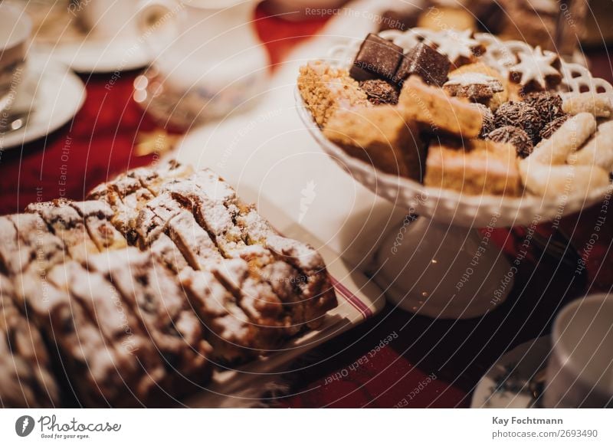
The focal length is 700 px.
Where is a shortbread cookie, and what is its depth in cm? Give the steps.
Location: (379, 139)
Edges: (332, 117), (424, 160)
Span in pixels = sqrt((424 - 332)**2 + (160 - 117)**2) = 102 px
Physical span ~ 5.8 cm
Distance from the camera = focal length * physical span / span in pixels = 700 * 5.8 / 102 = 39.8 cm
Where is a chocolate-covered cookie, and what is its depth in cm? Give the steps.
Location: (424, 65)
Edges: (400, 63), (448, 67)
Span in pixels = sqrt((448 - 400)**2 + (67 - 63)**2) = 48 px
Physical span ~ 3.0 cm
Distance from the camera = focal length * physical span / span in pixels = 700 * 3.0 / 48 = 43.8 cm
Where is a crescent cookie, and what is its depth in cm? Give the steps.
Location: (565, 139)
Edges: (535, 161), (594, 117)
Span in pixels = sqrt((594 - 535)**2 + (161 - 117)**2) = 74 px
Physical span ~ 4.2 cm
Distance from the camera = focal length * physical span / span in pixels = 700 * 4.2 / 74 = 39.7 cm
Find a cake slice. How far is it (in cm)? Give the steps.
Location: (81, 348)
Edges: (23, 277), (129, 405)
Span in pixels = sqrt((129 - 23)**2 + (405 - 277)**2) = 166 px
Physical span ~ 8.8 cm
Distance from the camera = focal length * physical span / span in pixels = 700 * 8.8 / 166 = 37.1 cm
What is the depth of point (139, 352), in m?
0.373
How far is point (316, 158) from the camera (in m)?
0.473
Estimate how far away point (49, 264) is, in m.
0.389
